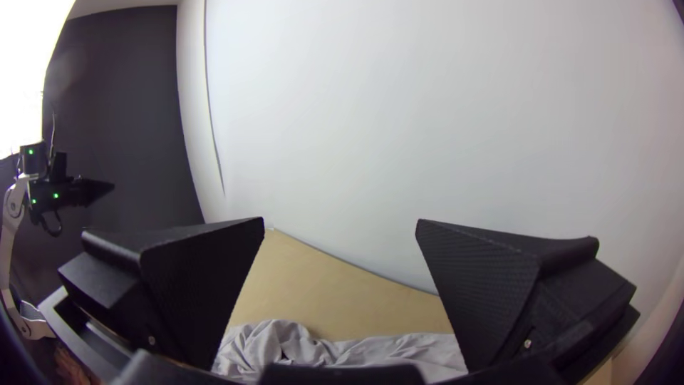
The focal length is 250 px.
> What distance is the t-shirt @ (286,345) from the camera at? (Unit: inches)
15.9 inches
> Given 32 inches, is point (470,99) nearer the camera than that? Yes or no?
yes
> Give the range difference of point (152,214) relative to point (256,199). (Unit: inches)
12.9 inches
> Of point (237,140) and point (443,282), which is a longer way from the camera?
point (237,140)
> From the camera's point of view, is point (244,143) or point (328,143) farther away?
point (244,143)
